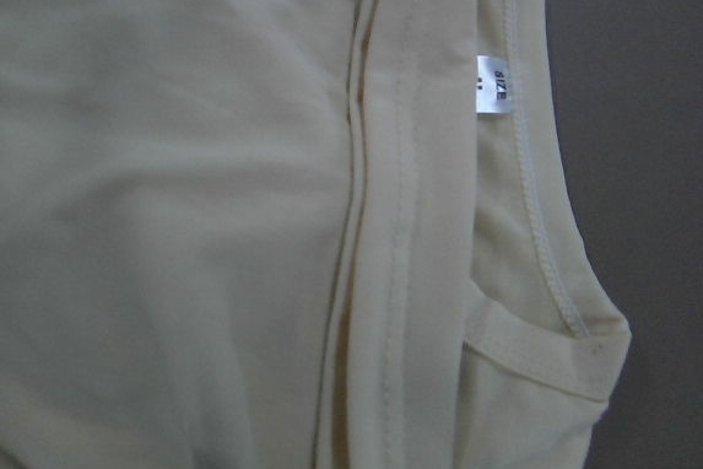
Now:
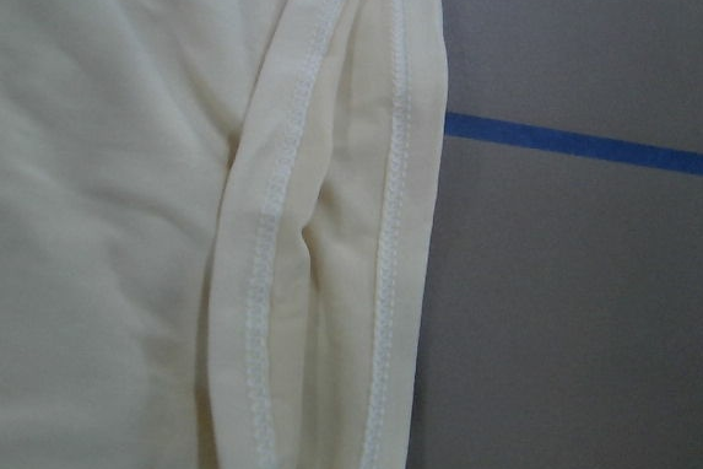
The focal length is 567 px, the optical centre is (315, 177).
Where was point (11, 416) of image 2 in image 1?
[221, 160]
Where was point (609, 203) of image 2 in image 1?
out of view
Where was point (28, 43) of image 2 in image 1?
out of view
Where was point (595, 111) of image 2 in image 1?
out of view
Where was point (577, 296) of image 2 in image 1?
out of view
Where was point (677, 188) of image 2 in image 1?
out of view
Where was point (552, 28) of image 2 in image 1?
out of view
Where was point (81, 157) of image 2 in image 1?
out of view
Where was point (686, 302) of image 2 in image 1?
out of view
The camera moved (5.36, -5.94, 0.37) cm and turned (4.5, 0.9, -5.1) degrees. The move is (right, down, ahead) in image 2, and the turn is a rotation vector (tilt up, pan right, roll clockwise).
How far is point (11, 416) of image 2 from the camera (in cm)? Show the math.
Same point in image 1: (221, 160)
Lens distortion: small
With the camera's turn undone = (221, 160) rotated by (-4.5, -0.9, 5.1) degrees = (212, 196)
Parallax in y = 196 − 416 = -220 px
Pixels from centre = 196 − 177 = 19 px
Depth = (focal length × move down − pixels from centre × move ahead) ÷ parallax = (567 × (-5.94) − 19 × 0.37) ÷ (-220) = (-3367.98 − 7.03) ÷ (-220) = -3375.01 ÷ (-220) = 15.3 cm
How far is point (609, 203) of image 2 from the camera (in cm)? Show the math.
Same point in image 1: out of view, so can't triangulate
Depth by eye ≈ 23.0 cm
